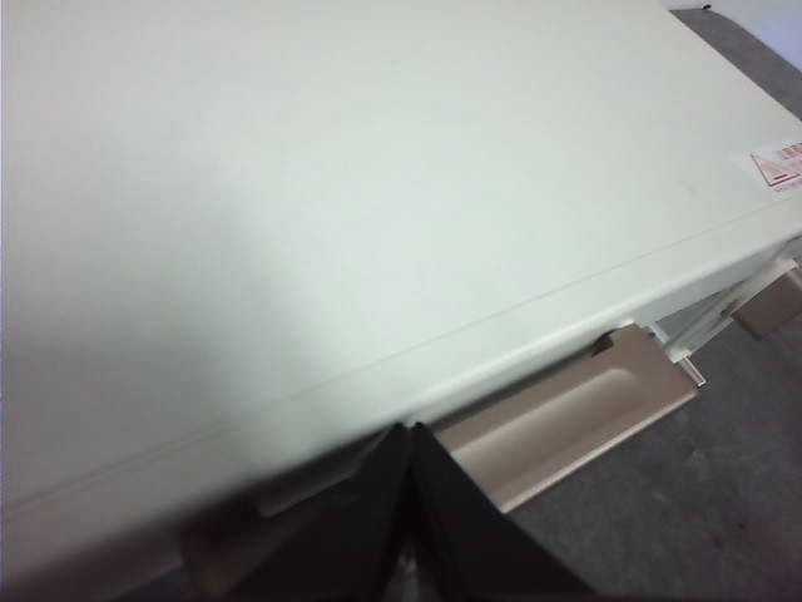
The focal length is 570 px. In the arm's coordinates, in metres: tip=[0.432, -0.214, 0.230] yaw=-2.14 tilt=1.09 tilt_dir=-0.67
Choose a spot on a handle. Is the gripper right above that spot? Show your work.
Handle: pixel (564, 420)
Going straight down, the gripper lands at: (415, 438)
Offset right in the image: about 0.040 m
Offset up in the image: about 0.012 m
Image right, in the arm's axes = (cos(yaw), sin(yaw)) = (cos(-2.14), sin(-2.14)) = (-0.539, -0.842)
Image up, in the arm's axes = (-sin(yaw), cos(yaw)) = (0.842, -0.539)
Move = offset right * image right + offset up * image up = 0.040 * (-0.539, -0.842) + 0.012 * (0.842, -0.539) = (-0.011, -0.040) m
Target = tip + move = (0.432, -0.214) + (-0.011, -0.040) = (0.421, -0.254) m
Distance to move = sqrt((-0.011)^2 + (-0.040)^2) = 0.041 m
Lined up (within 0.02 m)? 0.041 >= 0.02, so no
